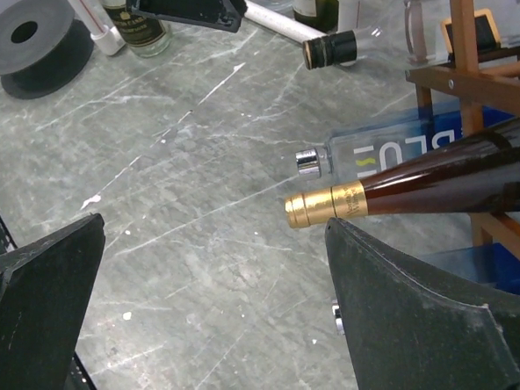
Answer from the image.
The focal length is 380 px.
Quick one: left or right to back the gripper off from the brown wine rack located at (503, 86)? left
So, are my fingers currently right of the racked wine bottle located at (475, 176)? no
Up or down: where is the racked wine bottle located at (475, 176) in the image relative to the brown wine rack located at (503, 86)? down
